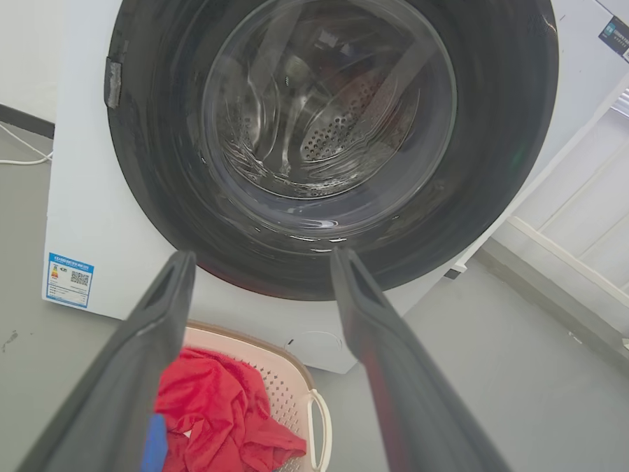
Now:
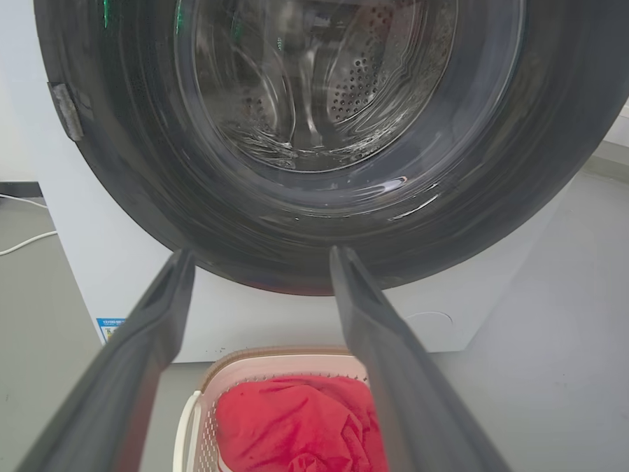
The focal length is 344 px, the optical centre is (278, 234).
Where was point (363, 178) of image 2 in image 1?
[311, 212]
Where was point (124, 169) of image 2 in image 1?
[137, 142]
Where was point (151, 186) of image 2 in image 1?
[152, 162]
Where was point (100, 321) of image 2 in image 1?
[52, 256]
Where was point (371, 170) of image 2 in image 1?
[318, 208]
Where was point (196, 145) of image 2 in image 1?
[197, 144]
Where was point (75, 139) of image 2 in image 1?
[109, 106]
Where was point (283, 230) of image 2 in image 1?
[240, 230]
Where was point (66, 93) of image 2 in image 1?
[119, 71]
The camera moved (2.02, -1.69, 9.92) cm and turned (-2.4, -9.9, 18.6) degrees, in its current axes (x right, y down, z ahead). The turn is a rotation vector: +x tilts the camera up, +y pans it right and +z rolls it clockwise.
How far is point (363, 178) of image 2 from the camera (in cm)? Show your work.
In image 1: (311, 212)
Lens distortion: small
Without the rotation = (311, 212) rotated by (2.4, 9.9, -18.6) degrees = (360, 177)
Parallax in x = 360 - 363 = -3 px, too small to triangulate
Estimated depth ≈ 41.0 cm
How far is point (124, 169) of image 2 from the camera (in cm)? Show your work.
In image 1: (137, 142)
Lens distortion: small
Without the rotation = (137, 142) rotated by (2.4, 9.9, -18.6) degrees = (178, 171)
Parallax in x = 178 - 124 = 54 px
Pixels from centre = 178 - 278 = -100 px
Depth = (focal length · move right - pixels from centre · move ahead) / parallax = (344 · 2.02 - (-100) · 9.92) / 54 = (694.88 - (-992)) / 54 = 1686.88 / 54 = 31.2 cm
